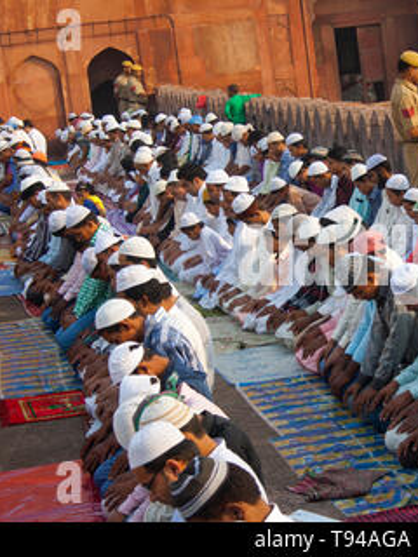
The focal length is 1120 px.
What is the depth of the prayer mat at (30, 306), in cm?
1052.3
